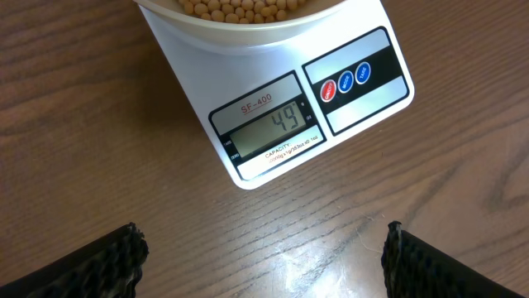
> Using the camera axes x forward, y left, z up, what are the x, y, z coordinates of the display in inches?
(7.4, -0.5, 0.8)
